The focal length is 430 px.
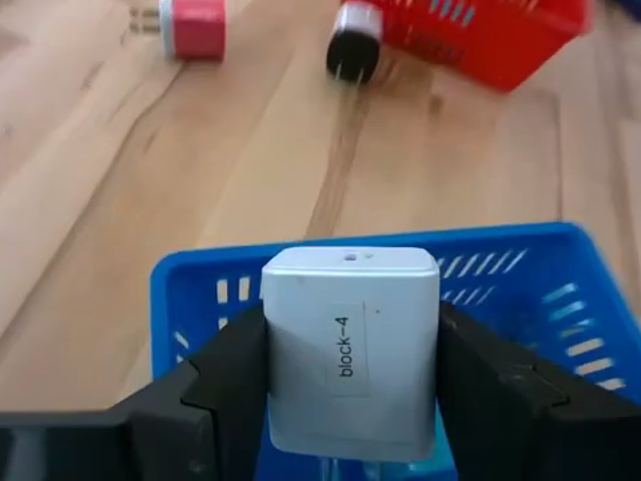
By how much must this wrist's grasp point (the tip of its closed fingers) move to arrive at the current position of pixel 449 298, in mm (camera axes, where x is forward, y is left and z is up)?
(62, -43, -3)

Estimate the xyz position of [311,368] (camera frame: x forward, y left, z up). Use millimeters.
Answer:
(94, 2, -28)

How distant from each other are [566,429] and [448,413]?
3.6cm

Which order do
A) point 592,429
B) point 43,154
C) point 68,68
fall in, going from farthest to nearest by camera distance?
1. point 68,68
2. point 43,154
3. point 592,429

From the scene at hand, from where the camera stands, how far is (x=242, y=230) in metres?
0.199

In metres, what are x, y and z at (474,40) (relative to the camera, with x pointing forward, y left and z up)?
(0.262, -0.093, 0.120)

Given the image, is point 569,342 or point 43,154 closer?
point 569,342

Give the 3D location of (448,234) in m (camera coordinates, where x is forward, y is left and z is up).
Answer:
(0.150, -0.044, 0.002)

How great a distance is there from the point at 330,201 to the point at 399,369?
0.441ft

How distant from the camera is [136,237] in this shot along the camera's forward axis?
187mm

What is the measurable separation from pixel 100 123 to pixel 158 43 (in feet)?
0.224

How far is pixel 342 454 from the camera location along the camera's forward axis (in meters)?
0.096

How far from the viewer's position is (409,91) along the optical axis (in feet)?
0.884

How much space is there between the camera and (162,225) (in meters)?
0.192

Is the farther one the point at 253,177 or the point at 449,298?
the point at 253,177

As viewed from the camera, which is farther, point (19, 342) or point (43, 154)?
point (43, 154)

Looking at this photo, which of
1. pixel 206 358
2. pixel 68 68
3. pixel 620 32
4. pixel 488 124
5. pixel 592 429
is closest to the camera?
pixel 592 429

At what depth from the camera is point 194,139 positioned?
0.720 ft

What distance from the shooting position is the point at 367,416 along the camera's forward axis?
3.72 inches

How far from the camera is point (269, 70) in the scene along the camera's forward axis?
0.255m

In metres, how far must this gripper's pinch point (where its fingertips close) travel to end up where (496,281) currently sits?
0.087

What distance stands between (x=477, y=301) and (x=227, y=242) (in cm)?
11.0

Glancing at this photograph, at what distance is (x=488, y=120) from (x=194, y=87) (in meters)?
0.177

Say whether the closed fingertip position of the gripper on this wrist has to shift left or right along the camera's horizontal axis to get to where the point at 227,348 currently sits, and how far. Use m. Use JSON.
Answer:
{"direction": "left", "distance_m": 0.024}

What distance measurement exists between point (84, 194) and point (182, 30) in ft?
0.334

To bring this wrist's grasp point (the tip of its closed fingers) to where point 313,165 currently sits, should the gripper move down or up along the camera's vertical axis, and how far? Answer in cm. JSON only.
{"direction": "up", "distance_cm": 5.9}

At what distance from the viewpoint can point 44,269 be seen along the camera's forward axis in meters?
0.172
